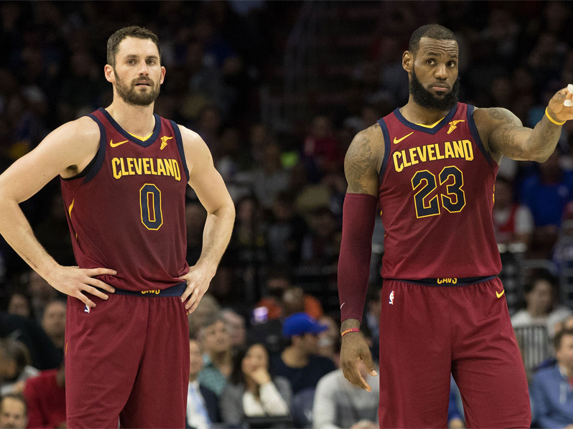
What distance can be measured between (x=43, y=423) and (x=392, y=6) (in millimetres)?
17593

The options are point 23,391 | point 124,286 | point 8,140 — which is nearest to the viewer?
point 124,286

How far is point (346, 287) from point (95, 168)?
1.70 metres

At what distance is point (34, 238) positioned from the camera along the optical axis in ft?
31.7

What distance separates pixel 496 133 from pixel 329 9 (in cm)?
2443

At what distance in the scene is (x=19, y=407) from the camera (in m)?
16.0

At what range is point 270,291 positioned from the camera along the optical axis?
76.4ft

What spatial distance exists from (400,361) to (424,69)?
1.63 meters

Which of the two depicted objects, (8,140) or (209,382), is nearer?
(209,382)

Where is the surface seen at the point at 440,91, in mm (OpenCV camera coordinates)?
(855, -684, 10239)

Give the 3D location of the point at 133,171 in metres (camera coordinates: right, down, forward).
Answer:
(-0.81, -0.23, 9.77)

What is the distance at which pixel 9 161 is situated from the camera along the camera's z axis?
2762 centimetres

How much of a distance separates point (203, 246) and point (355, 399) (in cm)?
723

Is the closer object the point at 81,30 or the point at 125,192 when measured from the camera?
the point at 125,192

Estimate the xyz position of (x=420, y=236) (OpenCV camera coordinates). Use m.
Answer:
(0.73, 0.12, 10.07)

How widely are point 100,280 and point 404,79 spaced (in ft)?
65.3

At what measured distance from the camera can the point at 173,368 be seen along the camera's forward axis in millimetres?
9713

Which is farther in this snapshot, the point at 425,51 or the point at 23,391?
the point at 23,391

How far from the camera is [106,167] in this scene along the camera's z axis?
970cm

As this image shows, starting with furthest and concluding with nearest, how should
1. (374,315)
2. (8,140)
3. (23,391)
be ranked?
(8,140) → (374,315) → (23,391)

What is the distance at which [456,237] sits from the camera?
10012mm

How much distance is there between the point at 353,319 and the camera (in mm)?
10413

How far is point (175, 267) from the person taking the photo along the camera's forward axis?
9994 mm
